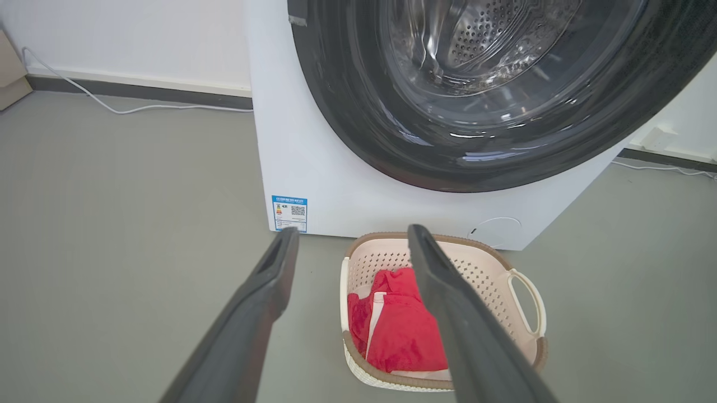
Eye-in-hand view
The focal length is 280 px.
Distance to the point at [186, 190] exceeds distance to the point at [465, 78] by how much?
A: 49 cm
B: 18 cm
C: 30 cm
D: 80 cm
C
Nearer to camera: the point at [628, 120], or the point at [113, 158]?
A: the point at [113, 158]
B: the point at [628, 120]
B
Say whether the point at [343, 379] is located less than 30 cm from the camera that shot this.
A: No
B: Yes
A
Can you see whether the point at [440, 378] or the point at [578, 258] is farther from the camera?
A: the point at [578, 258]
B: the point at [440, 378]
A
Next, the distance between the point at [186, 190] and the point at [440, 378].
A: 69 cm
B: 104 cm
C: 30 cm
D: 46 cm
A
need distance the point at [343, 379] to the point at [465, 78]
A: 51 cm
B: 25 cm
A
